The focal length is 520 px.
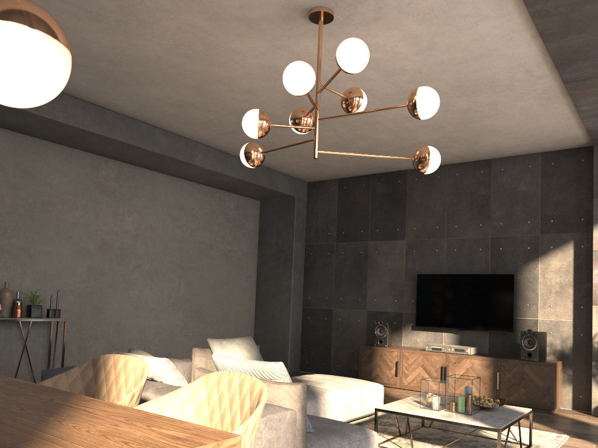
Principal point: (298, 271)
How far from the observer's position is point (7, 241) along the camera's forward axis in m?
5.35

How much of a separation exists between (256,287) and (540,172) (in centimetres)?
450

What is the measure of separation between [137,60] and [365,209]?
422cm

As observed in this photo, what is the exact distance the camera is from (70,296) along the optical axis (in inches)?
232

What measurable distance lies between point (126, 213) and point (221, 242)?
171 cm

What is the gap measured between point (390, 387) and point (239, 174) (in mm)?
3503

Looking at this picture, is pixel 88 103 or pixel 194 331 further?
pixel 194 331

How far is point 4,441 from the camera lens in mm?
1098

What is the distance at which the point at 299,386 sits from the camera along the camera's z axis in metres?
2.55

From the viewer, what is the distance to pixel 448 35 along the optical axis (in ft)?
12.2

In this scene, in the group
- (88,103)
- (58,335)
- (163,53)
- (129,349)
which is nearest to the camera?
(129,349)

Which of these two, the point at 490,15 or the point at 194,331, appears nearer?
the point at 490,15

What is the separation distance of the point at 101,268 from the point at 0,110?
6.82 feet

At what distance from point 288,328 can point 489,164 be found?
372 cm

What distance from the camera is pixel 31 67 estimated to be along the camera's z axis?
1106mm

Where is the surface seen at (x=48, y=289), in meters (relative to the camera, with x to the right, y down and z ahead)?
(-2.77, 0.20, 5.69)

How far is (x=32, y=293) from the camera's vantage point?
5.35m

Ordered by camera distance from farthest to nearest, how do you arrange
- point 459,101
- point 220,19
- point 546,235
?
point 546,235, point 459,101, point 220,19

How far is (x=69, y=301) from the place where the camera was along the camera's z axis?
589 cm

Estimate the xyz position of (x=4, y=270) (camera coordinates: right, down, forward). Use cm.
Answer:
(-304, -1, 532)

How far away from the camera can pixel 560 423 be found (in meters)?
5.16

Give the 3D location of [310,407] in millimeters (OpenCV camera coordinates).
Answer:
(93, 1064, 4025)

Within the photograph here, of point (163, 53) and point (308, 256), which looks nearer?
point (163, 53)
